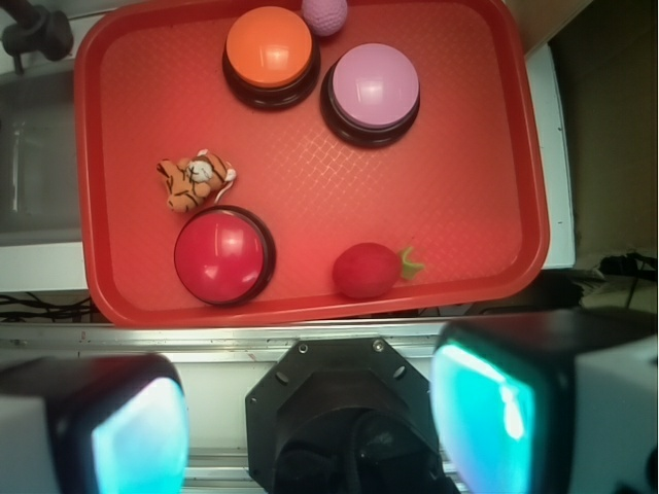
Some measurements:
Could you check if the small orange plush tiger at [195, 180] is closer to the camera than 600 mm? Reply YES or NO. YES.
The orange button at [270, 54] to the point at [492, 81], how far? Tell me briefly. Estimated: 205 mm.
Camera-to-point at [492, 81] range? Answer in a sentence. It's about 303 mm away.
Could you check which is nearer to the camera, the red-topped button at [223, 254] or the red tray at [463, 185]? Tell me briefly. The red-topped button, it seems.
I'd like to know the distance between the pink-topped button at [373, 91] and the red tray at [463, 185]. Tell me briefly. Roughly 115 mm.
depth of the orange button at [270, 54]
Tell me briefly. Estimated at 262 mm.
